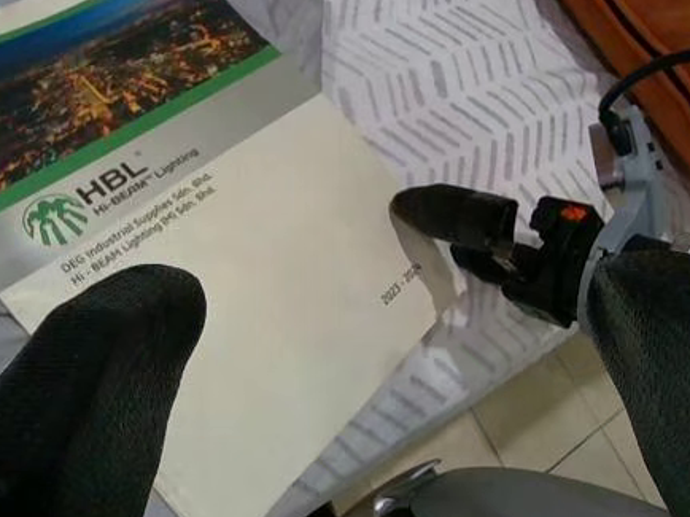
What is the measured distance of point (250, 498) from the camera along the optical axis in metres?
0.270

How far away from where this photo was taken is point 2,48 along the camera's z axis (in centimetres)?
31.1

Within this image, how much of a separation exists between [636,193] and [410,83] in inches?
7.75

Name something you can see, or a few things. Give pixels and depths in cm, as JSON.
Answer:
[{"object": "booklet", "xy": [170, 218], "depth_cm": 30.1}]

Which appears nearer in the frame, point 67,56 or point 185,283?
point 185,283

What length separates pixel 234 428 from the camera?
276 millimetres

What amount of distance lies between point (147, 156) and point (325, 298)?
0.110m

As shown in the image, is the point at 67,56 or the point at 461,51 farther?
the point at 461,51

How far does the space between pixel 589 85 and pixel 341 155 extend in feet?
0.852

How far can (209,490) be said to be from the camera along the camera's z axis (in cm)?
26.4

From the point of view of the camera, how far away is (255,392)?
0.285m

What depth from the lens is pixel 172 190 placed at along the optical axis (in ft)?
1.008

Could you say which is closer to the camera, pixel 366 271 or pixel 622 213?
pixel 622 213

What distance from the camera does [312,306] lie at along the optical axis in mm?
311

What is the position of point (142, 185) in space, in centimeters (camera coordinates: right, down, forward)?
(-9.6, -3.5, 30.3)

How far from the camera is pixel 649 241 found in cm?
27.6

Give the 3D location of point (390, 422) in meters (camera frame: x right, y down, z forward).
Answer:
(0.025, 0.091, 0.362)
